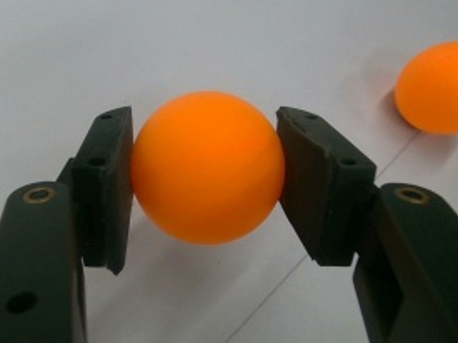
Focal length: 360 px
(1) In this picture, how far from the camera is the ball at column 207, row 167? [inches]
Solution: 3.4 inches
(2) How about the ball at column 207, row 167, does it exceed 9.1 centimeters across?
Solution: no
